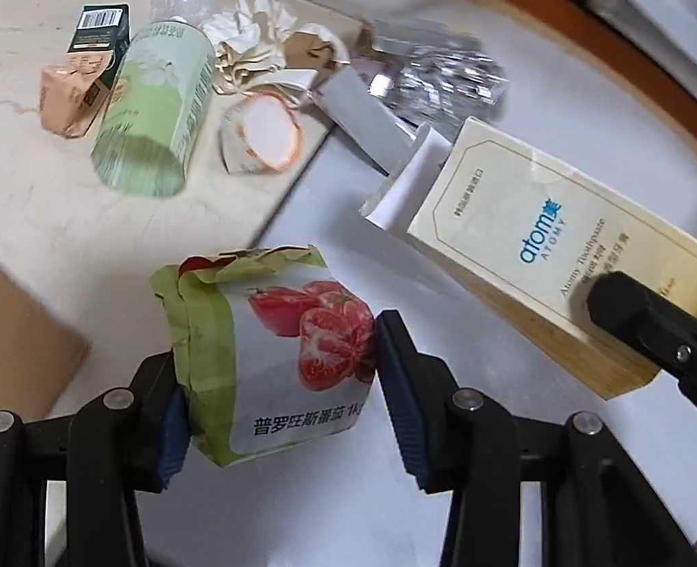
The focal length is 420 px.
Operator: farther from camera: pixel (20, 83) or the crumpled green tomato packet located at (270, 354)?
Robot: pixel (20, 83)
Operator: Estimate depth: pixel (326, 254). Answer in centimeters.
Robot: 23.8cm
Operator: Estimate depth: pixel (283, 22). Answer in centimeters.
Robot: 25.8cm
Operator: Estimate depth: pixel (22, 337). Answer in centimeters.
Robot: 15.3cm
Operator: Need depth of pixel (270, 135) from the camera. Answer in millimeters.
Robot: 237mm
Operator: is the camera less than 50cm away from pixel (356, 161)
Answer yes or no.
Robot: yes
